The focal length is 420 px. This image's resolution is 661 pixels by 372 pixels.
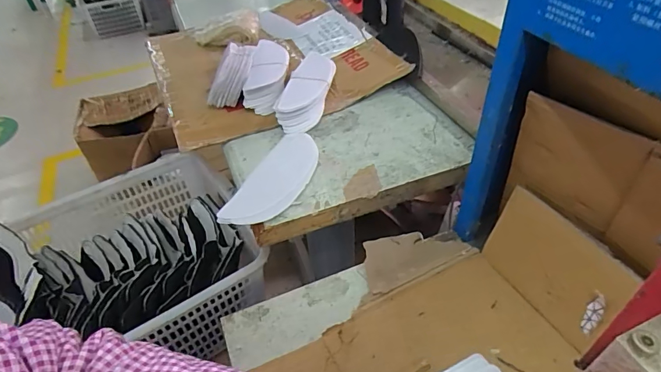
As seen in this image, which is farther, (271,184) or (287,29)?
(287,29)

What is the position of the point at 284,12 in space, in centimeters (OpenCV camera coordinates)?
(-13.0, -48.8, 117.9)

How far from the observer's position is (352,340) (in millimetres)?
525

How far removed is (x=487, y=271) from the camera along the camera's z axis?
58.7 cm

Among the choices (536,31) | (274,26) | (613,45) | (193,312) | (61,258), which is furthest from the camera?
(274,26)

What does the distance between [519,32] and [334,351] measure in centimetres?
41.4

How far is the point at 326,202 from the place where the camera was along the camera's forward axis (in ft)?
2.09

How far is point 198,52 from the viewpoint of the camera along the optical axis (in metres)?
1.09

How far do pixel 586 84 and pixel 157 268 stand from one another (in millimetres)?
764

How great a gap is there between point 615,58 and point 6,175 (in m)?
2.45

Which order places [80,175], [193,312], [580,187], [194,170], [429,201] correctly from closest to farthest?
[580,187] → [193,312] → [194,170] → [429,201] → [80,175]

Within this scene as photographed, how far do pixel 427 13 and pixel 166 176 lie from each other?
2.511 ft

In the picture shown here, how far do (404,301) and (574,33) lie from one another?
0.36 metres

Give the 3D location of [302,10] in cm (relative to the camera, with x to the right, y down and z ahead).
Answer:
(-7.6, -48.4, 115.8)

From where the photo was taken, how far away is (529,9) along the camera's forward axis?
1.307 feet

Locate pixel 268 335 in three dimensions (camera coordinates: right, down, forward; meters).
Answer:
(-0.081, 0.194, 0.547)

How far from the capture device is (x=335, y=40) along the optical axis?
3.308ft

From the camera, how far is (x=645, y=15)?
300 millimetres

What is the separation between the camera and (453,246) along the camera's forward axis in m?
0.62

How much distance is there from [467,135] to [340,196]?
0.27 m

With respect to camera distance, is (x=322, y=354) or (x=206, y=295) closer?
(x=322, y=354)

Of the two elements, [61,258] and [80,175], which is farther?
[80,175]

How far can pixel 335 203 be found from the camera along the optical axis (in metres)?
0.64
